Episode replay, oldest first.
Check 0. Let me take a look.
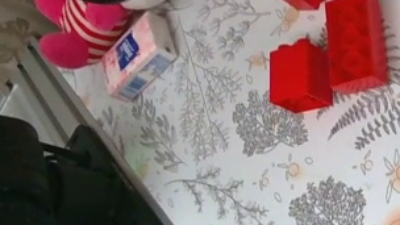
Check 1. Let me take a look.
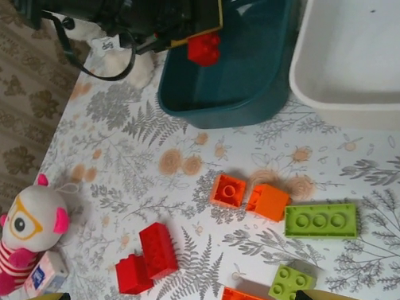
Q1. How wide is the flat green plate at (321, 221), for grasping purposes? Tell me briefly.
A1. 3.2 centimeters or so.

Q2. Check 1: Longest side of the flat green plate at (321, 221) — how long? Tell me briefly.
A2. My estimate is 6.5 centimeters.

